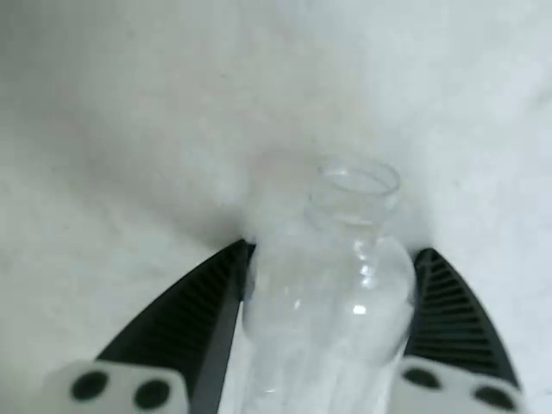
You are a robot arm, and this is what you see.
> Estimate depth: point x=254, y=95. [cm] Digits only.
10.8
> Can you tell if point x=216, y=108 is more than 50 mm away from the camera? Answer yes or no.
yes
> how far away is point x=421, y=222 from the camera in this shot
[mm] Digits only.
124
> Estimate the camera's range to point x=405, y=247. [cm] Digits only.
12.6
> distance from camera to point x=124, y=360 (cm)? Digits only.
8.0
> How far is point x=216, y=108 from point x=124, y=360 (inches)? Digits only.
2.7
